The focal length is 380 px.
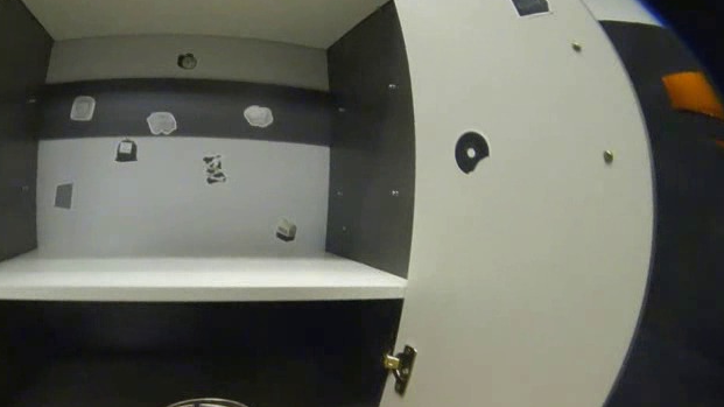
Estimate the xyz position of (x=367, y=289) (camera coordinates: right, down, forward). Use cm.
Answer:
(0.8, 9.5, 36.3)

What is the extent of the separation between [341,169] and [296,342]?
327 mm

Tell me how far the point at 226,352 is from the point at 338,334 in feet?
0.59

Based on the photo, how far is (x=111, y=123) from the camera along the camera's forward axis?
47.4 cm

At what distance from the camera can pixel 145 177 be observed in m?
0.50

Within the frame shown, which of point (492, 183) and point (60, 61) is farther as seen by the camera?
point (60, 61)

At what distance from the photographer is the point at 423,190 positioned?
38.5 cm

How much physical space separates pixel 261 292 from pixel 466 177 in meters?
0.22

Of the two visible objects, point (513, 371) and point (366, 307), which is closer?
point (513, 371)

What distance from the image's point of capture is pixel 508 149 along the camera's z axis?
28.8 centimetres

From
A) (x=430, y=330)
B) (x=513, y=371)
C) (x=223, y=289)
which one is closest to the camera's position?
(x=513, y=371)

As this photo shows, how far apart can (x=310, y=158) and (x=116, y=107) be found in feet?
1.08

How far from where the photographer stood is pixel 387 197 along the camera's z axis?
0.47m

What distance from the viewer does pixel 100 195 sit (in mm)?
462

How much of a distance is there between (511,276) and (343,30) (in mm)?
506

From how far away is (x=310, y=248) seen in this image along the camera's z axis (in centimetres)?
61.8

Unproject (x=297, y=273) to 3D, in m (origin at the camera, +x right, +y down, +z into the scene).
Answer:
(-0.069, 0.087, 0.396)

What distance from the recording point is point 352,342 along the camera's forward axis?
0.47 metres

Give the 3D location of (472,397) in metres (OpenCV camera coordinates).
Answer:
(0.111, 0.171, 0.274)

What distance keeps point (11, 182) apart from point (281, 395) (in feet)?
1.60

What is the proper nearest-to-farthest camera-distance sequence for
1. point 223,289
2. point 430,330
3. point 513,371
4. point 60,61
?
point 513,371 < point 223,289 < point 430,330 < point 60,61

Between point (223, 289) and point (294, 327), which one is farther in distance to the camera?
point (294, 327)

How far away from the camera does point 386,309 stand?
0.42 m
